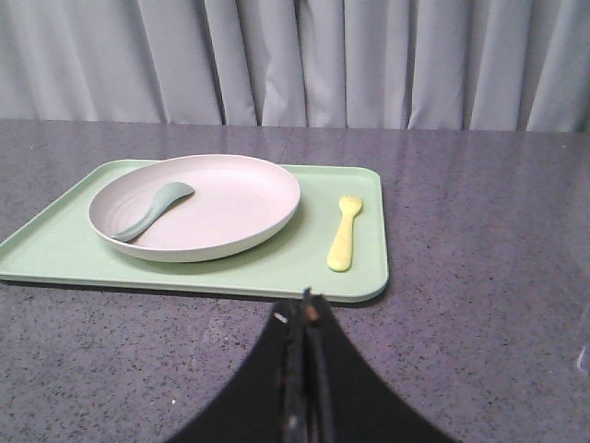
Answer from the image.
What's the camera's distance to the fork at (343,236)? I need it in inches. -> 18.1 inches
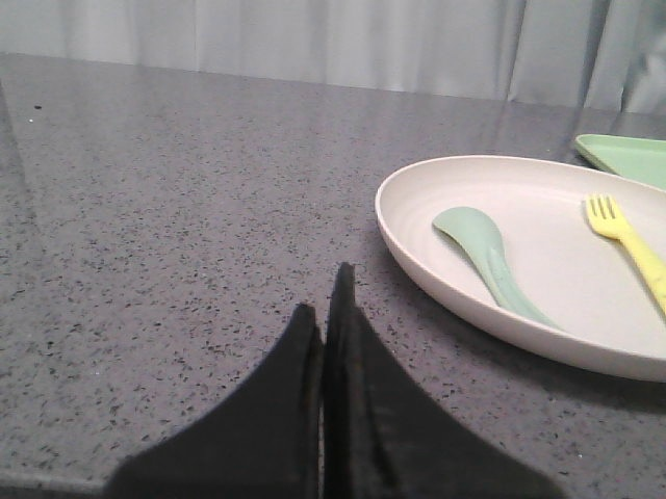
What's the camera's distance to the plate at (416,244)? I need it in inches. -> 12.3 inches
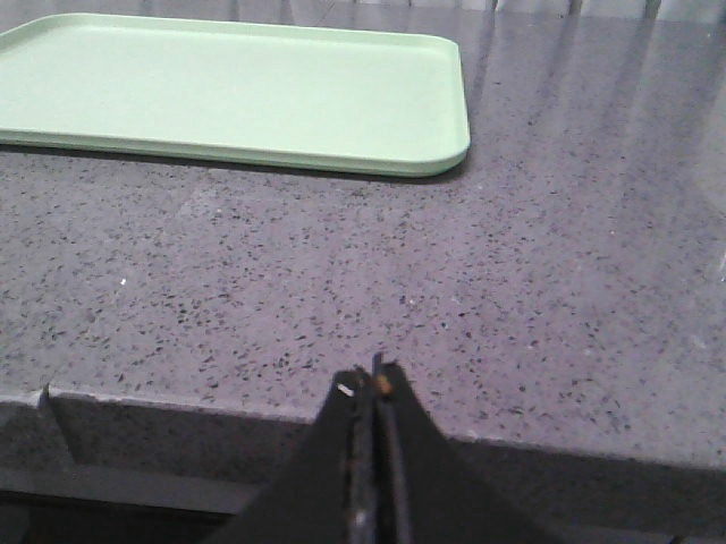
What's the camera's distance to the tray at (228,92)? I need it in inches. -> 15.6 inches
